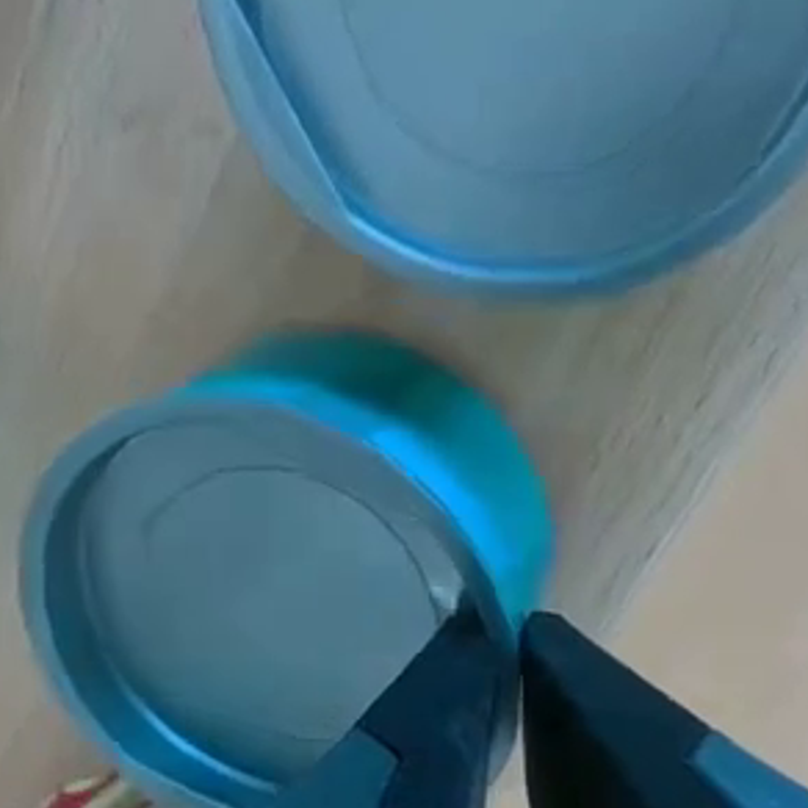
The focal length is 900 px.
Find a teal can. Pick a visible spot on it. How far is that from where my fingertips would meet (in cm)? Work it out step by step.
Where the fingertips would meet: at (497, 653), depth: about 11.0 cm
Teal can: at (291, 510), depth: about 11.5 cm
Forward = object depth - fingertip depth = 11.5 - 11.0 = 0.5 cm
Right of the fingertips: about -2.6 cm
Down from the fingertips: about -1.7 cm
Total distance = sqrt(forward^2 + right^2 + down^2) = sqrt(0.5^2 + (-2.6)^2 + (-1.7)^2) = 3.1 cm
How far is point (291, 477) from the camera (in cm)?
11.3
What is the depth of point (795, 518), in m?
0.275
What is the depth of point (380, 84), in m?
0.090
